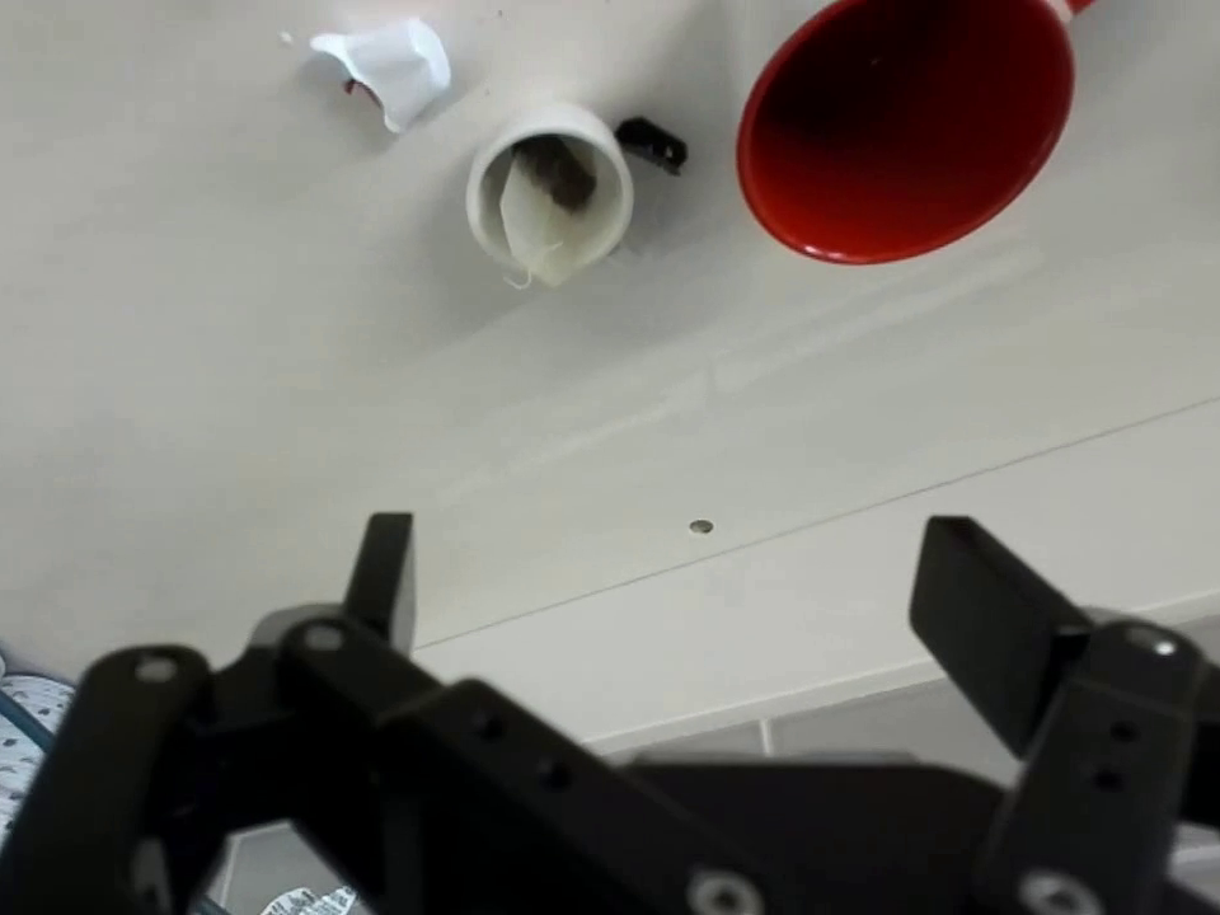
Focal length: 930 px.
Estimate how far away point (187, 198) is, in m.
0.41
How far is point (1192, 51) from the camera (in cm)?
34.6
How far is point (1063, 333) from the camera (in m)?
0.45
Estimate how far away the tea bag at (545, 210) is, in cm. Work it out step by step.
Actual size ≈ 3.5 cm
Edge pixels: (500, 205), (584, 216)
Apparent size = √((584 − 500)² + (216 − 205)²) = 85 px
Distance = focal length × actual size / apparent size = 930 × 3.5 / 85 = 38.3 cm
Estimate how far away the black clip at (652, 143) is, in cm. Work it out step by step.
Actual size ≈ 3.2 cm
Edge pixels: (619, 124), (686, 162)
Apparent size = √((686 − 619)² + (162 − 124)²) = 77 px
Distance = focal length × actual size / apparent size = 930 × 3.2 / 77 = 38.6 cm
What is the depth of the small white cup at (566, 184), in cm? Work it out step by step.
Actual size ≈ 6.3 cm
Edge pixels: (477, 240), (621, 150)
Apparent size = √((621 − 477)² + (240 − 150)²) = 170 px
Distance = focal length × actual size / apparent size = 930 × 6.3 / 170 = 34.5 cm
